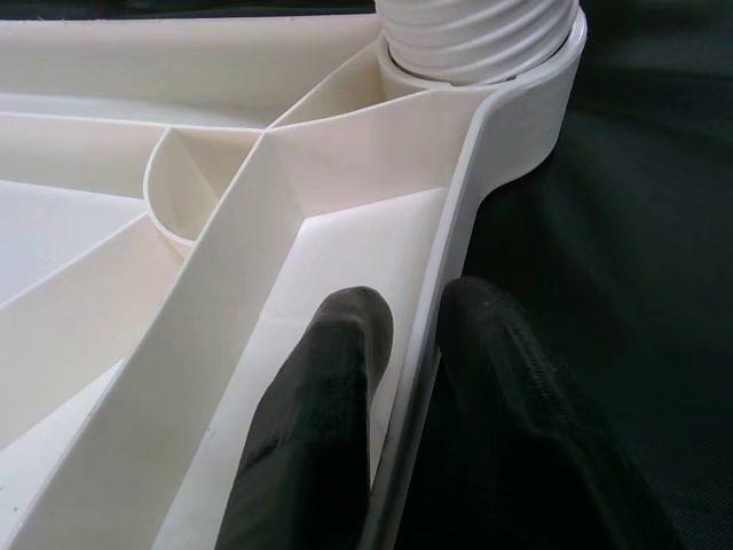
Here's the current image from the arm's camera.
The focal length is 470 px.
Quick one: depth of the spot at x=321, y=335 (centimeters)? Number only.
7.4
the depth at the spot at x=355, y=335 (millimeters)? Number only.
74
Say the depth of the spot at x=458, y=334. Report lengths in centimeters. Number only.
8.2
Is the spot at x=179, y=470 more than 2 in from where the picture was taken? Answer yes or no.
Yes.
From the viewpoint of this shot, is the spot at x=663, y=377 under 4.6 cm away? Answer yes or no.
No.
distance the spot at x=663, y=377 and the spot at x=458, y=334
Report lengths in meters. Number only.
0.056
